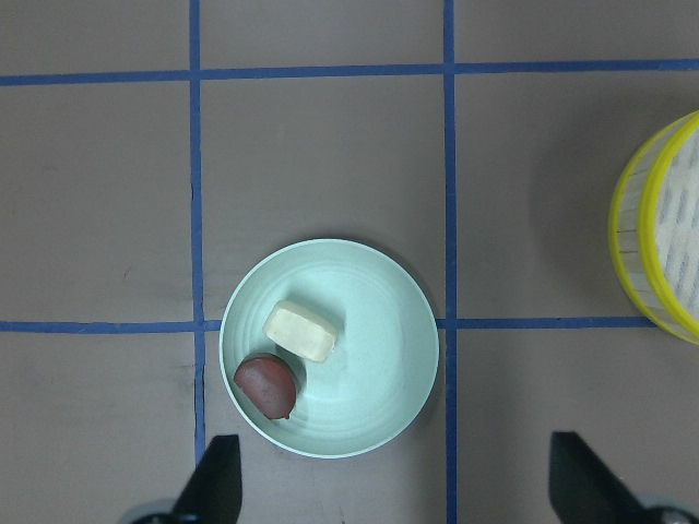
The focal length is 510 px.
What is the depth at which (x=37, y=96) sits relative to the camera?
49.2 cm

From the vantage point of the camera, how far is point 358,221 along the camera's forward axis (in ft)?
1.585

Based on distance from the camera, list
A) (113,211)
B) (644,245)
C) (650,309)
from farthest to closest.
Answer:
(113,211) > (650,309) > (644,245)

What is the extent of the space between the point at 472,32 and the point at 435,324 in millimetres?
277

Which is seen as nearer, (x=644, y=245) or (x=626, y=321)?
(x=644, y=245)

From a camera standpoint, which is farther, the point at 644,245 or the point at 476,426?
the point at 476,426

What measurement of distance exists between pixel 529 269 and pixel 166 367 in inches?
14.23

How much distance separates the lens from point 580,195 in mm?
475

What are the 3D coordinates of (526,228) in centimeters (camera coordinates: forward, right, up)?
(47.7, 16.3, 3.1)

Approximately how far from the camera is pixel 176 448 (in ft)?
1.618

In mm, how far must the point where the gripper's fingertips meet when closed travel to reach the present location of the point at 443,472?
361

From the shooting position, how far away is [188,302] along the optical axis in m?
0.490

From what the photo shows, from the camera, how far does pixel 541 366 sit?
0.479m

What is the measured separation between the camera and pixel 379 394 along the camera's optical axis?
48.2cm

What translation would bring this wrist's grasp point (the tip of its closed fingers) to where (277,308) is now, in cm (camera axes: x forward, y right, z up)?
(28.3, -7.9, 1.7)

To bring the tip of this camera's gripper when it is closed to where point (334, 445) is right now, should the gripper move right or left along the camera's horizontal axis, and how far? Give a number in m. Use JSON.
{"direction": "left", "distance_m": 0.030}

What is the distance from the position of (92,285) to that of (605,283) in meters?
0.493

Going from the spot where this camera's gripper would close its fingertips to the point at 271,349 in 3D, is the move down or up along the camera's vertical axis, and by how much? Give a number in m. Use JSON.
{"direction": "down", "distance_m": 0.027}

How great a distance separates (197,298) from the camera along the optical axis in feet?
1.607

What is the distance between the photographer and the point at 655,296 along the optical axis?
0.421 m

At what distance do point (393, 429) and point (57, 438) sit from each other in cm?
33.2

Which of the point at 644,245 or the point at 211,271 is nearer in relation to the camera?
the point at 644,245

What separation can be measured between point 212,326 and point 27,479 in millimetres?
242

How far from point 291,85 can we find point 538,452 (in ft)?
1.386

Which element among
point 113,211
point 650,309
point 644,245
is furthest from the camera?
point 113,211

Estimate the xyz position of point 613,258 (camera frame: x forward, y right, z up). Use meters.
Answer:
(0.472, 0.242, 0.003)

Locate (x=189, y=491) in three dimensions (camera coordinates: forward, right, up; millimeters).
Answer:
(115, -38, -53)
